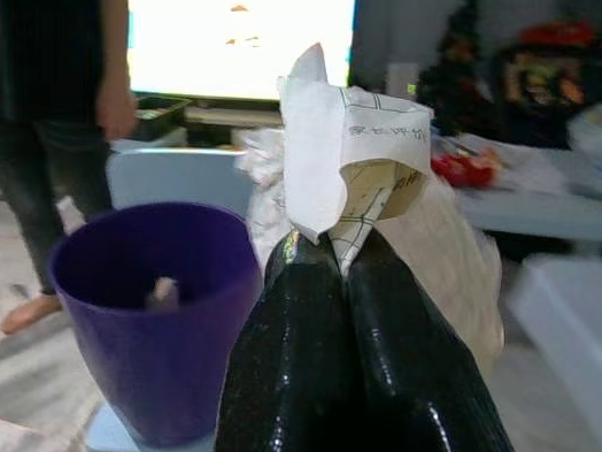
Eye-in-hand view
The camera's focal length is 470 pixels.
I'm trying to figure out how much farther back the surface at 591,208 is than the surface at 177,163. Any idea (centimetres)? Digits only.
23.9
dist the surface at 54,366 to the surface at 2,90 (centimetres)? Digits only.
67.7
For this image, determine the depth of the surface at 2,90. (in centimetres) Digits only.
93.3
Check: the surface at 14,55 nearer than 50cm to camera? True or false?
False.
